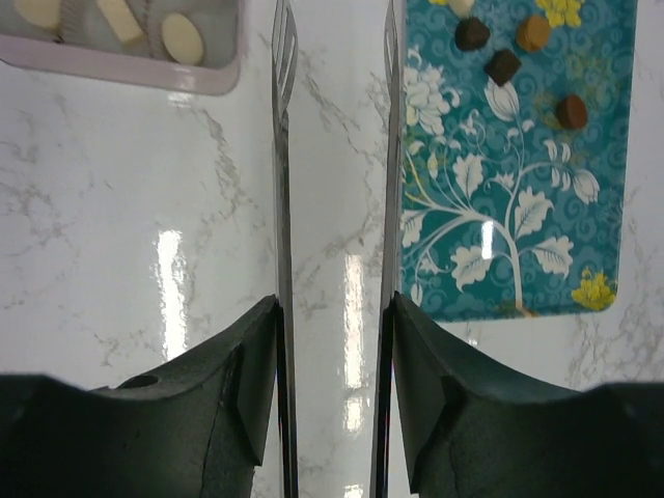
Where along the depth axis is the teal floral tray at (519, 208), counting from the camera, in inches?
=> ~16.7 in.
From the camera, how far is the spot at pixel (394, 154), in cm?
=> ~38.3 cm.
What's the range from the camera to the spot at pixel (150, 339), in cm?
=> ~34.7 cm.
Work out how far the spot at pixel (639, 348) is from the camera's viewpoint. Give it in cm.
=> ~49.3 cm.
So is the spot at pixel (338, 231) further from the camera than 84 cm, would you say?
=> No.
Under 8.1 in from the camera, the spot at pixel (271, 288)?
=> No.
